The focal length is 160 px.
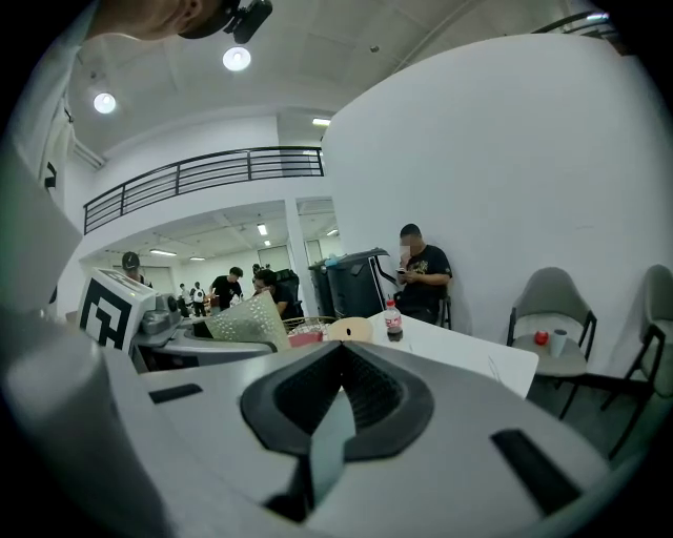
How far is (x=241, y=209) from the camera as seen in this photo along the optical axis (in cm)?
270.0

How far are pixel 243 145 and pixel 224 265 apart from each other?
491.6 centimetres

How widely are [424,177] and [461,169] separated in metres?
0.353

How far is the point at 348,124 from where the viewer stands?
194.2cm

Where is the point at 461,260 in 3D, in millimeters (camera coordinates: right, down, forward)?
(989, -61, 1109)

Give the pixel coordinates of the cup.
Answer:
(558, 340)

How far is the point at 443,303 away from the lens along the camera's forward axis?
108.8 centimetres

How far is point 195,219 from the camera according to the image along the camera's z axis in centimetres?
239.1

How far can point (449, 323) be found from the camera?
113.1 cm

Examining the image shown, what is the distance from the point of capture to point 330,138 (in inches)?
99.57

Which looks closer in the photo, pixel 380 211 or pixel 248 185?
pixel 380 211

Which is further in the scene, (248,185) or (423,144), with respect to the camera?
(248,185)

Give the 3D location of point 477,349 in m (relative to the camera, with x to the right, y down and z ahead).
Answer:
(0.414, 0.245, 0.354)

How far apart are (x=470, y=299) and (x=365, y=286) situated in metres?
0.941

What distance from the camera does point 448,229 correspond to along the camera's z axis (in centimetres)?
115.5

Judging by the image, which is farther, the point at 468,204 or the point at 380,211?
the point at 380,211

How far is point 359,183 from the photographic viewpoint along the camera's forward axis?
2.124 m

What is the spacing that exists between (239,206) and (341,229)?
1.953m
